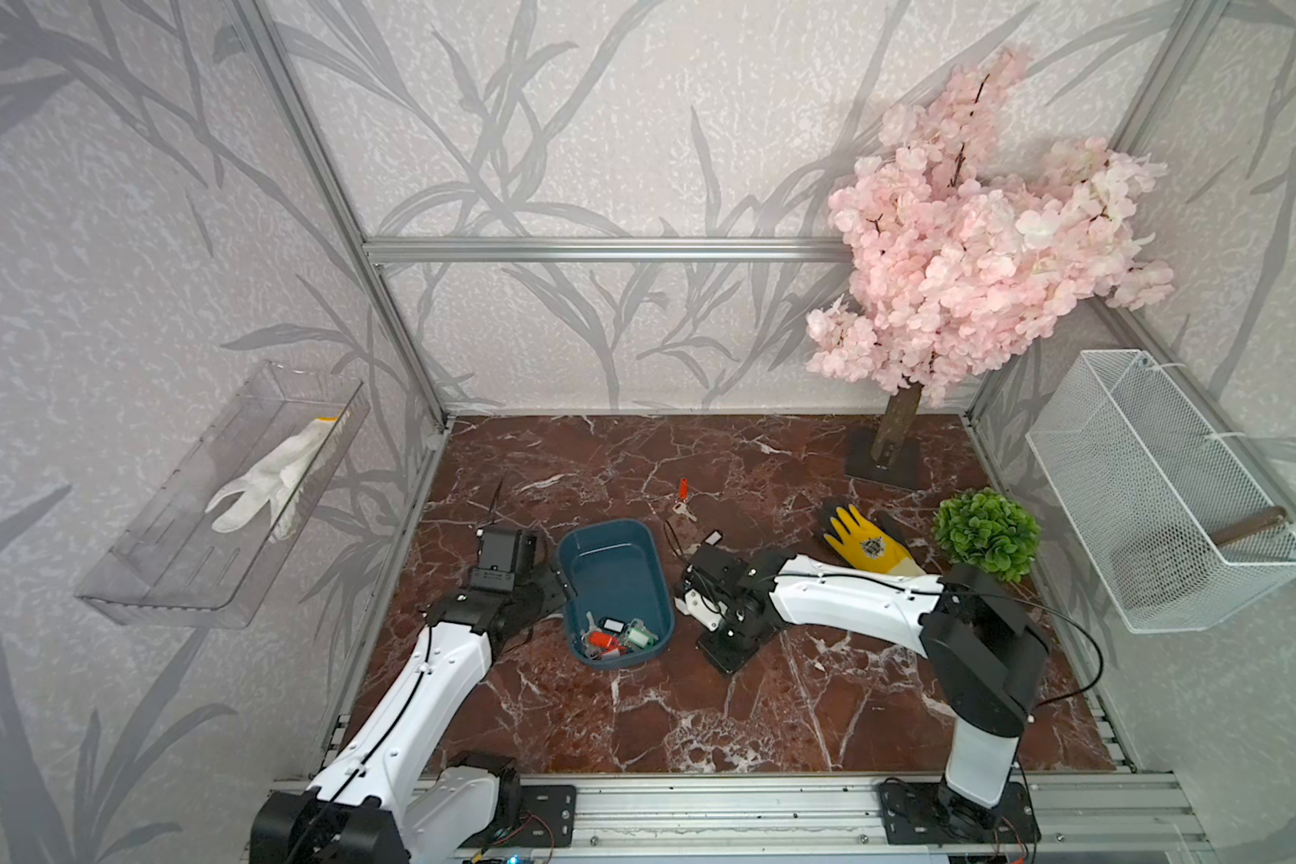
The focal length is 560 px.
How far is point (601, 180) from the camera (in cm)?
89.9
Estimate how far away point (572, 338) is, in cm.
112.8
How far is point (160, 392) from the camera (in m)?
0.617
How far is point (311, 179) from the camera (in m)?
0.849
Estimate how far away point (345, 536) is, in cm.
95.1
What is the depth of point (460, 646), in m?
0.537
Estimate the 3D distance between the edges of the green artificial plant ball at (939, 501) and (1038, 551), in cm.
15.8
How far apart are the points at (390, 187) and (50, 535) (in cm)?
64.1
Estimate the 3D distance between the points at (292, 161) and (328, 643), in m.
0.730
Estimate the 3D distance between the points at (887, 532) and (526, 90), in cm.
89.7
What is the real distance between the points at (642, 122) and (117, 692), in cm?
93.6
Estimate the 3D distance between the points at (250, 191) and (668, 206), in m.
0.581
